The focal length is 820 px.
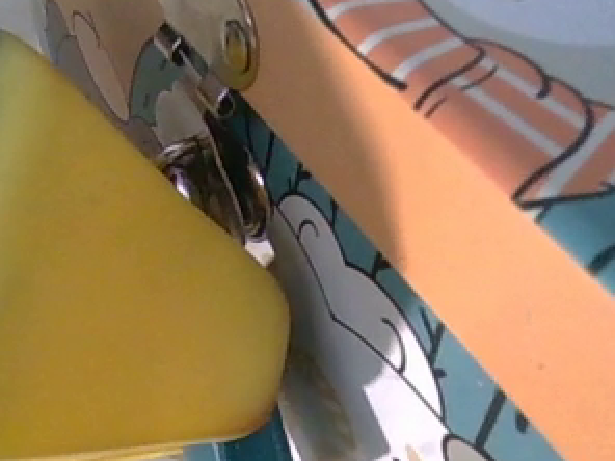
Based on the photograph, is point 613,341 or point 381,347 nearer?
point 613,341

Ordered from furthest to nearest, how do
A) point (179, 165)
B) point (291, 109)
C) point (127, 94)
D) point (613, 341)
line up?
point (127, 94) → point (179, 165) → point (291, 109) → point (613, 341)

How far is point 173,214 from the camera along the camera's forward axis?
7.4 centimetres

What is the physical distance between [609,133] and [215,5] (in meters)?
0.041

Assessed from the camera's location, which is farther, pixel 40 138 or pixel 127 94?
pixel 127 94

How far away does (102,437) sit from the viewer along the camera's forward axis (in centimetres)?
6.6

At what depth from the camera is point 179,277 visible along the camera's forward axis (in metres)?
0.074

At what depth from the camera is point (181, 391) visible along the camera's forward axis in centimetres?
7.3

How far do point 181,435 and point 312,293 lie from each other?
0.075 ft

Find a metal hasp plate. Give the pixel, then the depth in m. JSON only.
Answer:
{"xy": [202, 5], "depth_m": 0.084}

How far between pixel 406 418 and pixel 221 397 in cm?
1.8

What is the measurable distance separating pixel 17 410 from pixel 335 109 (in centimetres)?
3.4

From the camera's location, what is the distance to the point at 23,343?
61mm

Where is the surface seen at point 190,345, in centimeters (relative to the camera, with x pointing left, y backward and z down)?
(1.1, -7.5, 1.1)

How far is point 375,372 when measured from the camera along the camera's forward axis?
82 mm

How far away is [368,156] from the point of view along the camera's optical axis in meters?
0.064

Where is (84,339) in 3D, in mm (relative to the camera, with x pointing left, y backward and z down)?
(18, -66, 9)

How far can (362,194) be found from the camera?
6.7 cm
